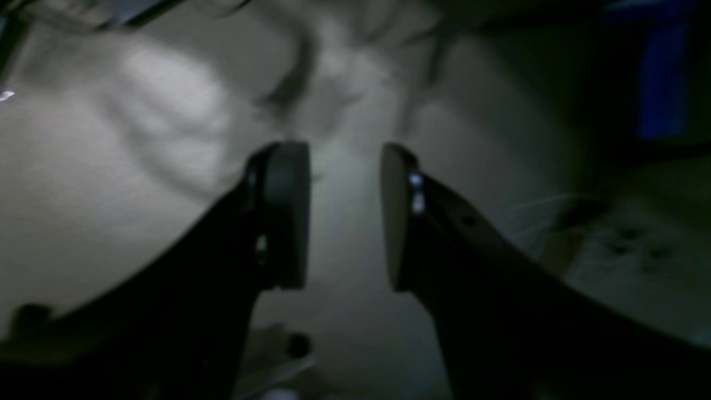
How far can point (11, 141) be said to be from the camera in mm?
522

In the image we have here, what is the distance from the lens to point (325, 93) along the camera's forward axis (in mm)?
720

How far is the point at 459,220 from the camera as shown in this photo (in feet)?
0.26

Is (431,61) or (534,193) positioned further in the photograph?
(534,193)

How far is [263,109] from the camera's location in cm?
67.9

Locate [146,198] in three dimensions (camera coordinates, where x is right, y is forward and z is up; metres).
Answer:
(-0.391, 0.634, 0.003)

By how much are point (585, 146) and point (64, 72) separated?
123.9cm

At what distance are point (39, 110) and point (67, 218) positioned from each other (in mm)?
186

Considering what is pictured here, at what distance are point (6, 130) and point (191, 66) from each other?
0.30m

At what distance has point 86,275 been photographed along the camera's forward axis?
24.61 inches

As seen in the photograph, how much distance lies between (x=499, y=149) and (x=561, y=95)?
0.23 meters

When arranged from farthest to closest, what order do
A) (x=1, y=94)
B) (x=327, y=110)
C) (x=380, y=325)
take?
(x=380, y=325), (x=327, y=110), (x=1, y=94)

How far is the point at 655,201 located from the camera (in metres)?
0.94

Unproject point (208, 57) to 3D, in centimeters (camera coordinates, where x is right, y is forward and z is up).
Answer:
(-26.7, 61.2, 25.7)

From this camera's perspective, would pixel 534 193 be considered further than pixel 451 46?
Yes

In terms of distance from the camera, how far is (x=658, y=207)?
36.78 inches

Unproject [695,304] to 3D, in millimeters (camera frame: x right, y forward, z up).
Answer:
(829, 894, -254)

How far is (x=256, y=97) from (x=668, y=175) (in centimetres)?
103.1

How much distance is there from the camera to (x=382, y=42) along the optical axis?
739mm

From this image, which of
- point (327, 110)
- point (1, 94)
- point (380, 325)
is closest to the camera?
point (1, 94)

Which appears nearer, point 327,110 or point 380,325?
point 327,110

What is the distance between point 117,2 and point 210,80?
17.8 centimetres

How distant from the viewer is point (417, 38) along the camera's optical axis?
76.7cm
